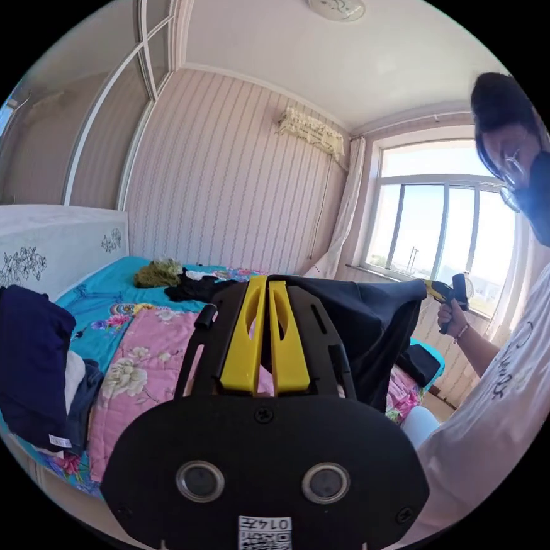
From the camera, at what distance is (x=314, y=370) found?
0.064 meters

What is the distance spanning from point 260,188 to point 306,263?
1274mm

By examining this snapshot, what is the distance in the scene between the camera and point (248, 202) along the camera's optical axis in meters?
2.067

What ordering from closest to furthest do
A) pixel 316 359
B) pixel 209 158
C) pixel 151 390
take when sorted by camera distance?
pixel 316 359 → pixel 151 390 → pixel 209 158

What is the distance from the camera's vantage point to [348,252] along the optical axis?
2.522 m

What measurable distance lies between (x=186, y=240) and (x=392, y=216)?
2717 mm

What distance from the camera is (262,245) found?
91.25 inches

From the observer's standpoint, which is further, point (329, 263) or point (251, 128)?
point (329, 263)

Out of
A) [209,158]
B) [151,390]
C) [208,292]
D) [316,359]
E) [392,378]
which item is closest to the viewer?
[316,359]

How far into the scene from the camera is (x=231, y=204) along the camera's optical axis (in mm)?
1995

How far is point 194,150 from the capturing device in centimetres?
159.6

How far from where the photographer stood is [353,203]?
2333 millimetres

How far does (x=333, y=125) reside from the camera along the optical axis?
6.902ft

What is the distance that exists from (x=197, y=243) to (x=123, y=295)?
117.7 centimetres

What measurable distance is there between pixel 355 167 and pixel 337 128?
2.427 ft

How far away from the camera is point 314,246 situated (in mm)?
2650

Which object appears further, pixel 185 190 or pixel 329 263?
pixel 329 263

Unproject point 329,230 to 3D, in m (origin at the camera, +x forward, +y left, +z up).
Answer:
(2.671, -0.856, 0.695)

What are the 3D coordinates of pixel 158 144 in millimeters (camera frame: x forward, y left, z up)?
(1397, 1293, 1465)

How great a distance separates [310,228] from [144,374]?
2.511m

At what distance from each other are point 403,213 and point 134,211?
3.328 m

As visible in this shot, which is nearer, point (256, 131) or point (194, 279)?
point (194, 279)

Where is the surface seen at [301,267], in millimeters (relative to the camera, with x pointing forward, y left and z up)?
(2671, -406, 109)
